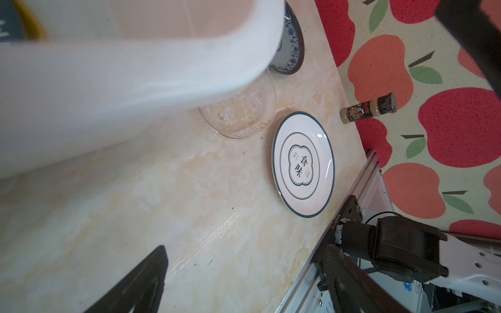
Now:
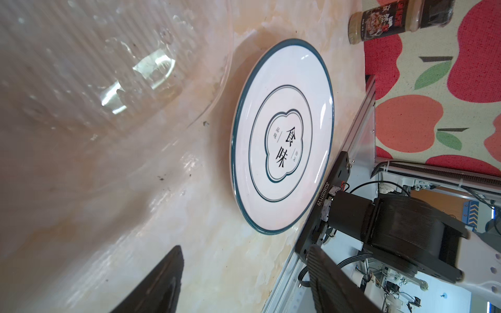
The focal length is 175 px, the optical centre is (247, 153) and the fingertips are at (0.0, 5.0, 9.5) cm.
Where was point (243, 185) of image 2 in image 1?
[277, 174]
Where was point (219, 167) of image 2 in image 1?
[265, 160]
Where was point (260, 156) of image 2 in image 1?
[285, 163]
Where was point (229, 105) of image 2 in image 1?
[271, 133]
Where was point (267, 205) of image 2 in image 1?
[291, 196]
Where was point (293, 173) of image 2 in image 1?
[307, 185]
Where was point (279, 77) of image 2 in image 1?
[296, 127]
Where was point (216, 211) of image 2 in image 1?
[262, 183]
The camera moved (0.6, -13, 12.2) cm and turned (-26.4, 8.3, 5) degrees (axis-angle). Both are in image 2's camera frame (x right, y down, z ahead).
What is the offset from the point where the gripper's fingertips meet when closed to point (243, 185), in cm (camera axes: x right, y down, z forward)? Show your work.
Match in image 1: (277, 174)
Lens distortion: small
Without the rotation = (277, 174) rotated by (26.4, -8.3, -5) degrees = (250, 89)
Parallax in y = 89 - 185 = -96 px
Pixels from centre = 89 - 153 = -64 px
Depth = (focal length * move down - pixels from centre * move ahead) / parallax = (175 * (-13) - (-64) * 12.2) / (-96) = (-2275 - (-780.8)) / (-96) = -1494.2 / (-96) = 15.6 cm
Right of the camera ~ -0.4 cm
Down from the camera ~ 2.6 cm
From the fingertips = (right, down, depth) - fingertips = (-0.4, 2.6, 15.6) - (0.0, 5.0, 9.5) = (-0.4, -2.4, 6.1) cm
Between the fingers? no
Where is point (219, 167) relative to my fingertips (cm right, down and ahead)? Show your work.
Match in image 1: (265, 160)
Lens distortion: small
Without the rotation = (265, 160) rotated by (26.4, -8.3, -5) degrees = (236, 74)
Parallax in y = 74 - 167 = -93 px
Pixels from centre = 74 - 153 = -79 px
Depth = (focal length * move down - pixels from centre * move ahead) / parallax = (175 * (-13) - (-79) * 12.2) / (-93) = (-2275 - (-963.8)) / (-93) = -1311.2 / (-93) = 14.1 cm
Right of the camera = (x - centre x) * depth / focal length = (219 - 247) * 14.1 / 175 = -2.3 cm
Down from the camera = (y - centre y) * depth / focal length = (167 - 153) * 14.1 / 175 = 1.1 cm
From the fingertips = (right, down, depth) - fingertips = (-2.3, 1.1, 14.1) - (0.0, 5.0, 9.5) = (-2.3, -3.9, 4.6) cm
Between the fingers? no
